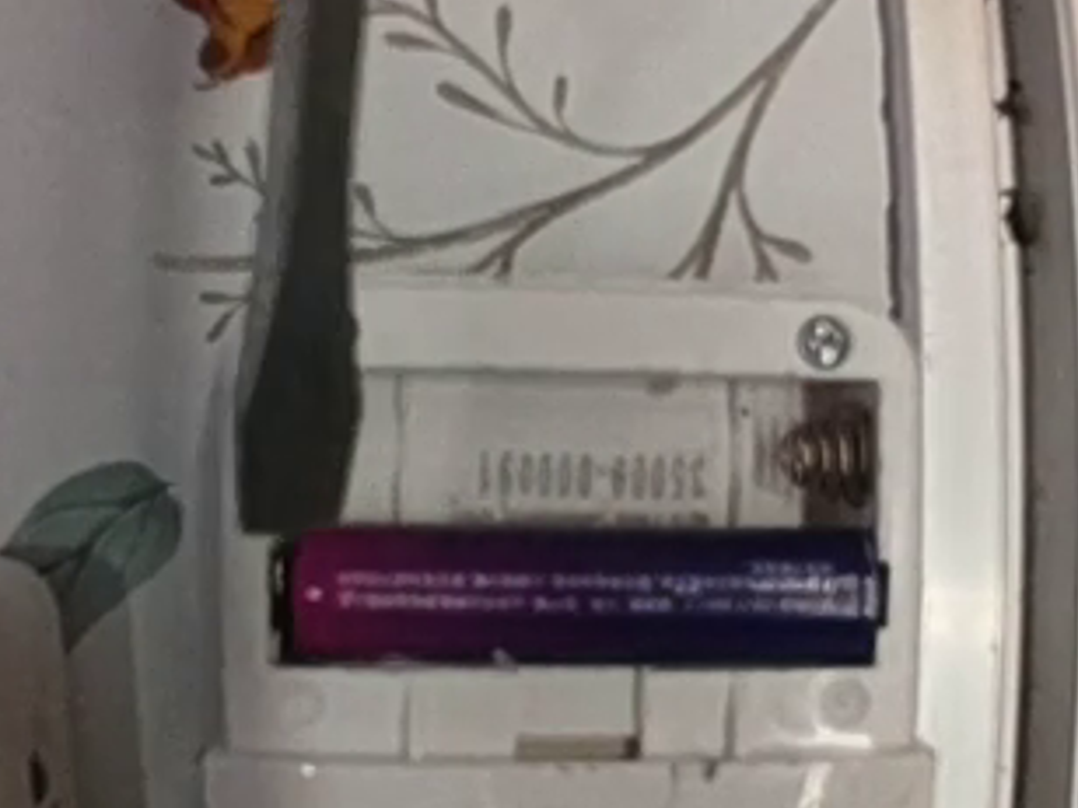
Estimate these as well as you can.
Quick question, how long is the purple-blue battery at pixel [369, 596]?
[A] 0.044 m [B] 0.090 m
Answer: A
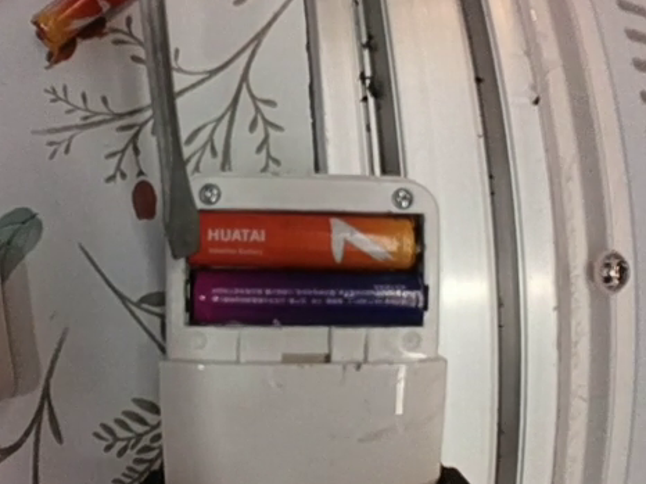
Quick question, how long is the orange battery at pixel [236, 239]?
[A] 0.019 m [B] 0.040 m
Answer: B
